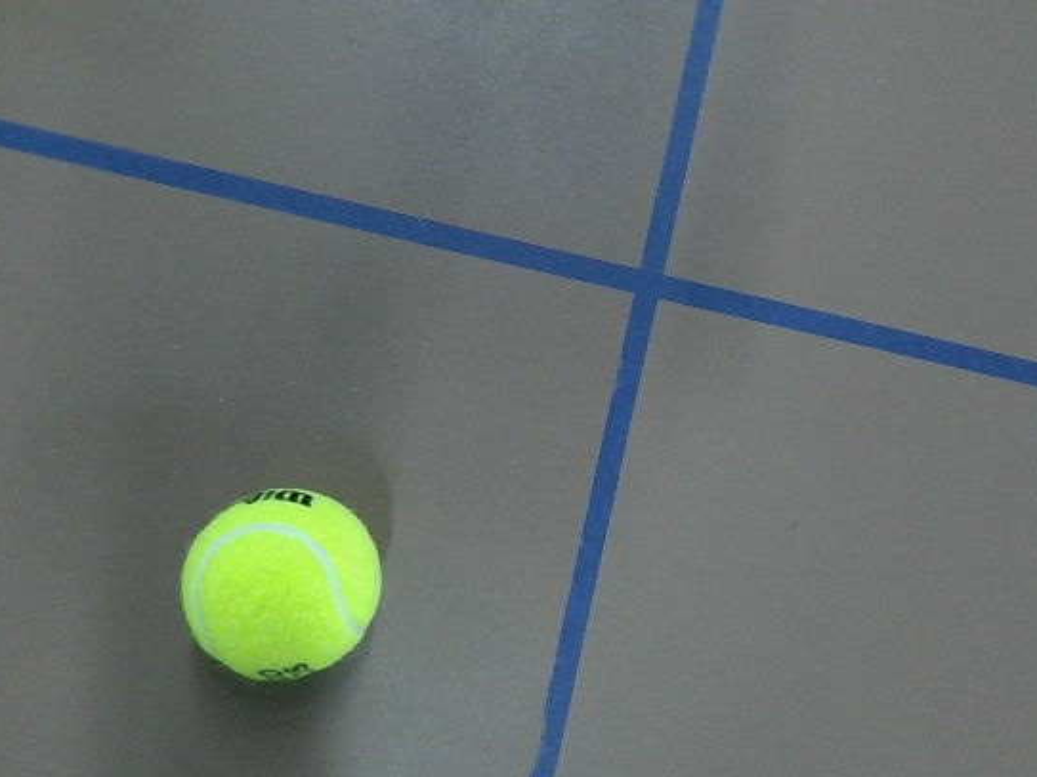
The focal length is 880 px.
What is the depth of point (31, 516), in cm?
34.8
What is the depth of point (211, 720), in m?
0.355
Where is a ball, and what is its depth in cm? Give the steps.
Position in the image: (283, 573)
Edges: (182, 585), (380, 585)
Span in the image = 380 - 182 = 198 px
Actual span ≈ 6.7 cm
Distance = focal length × actual span / span in the image = 880 × 6.7 / 198 = 29.8 cm
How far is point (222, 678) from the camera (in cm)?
35.5
